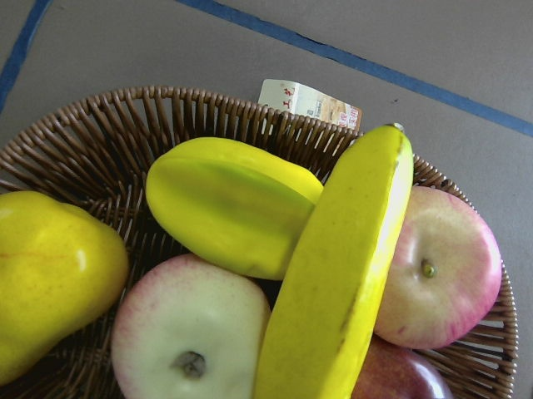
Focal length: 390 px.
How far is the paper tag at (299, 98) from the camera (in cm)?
27.3
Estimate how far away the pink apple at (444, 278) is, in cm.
19.1
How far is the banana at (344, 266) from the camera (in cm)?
15.6
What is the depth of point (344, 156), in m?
0.177
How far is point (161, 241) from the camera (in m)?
0.230
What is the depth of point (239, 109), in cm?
21.2
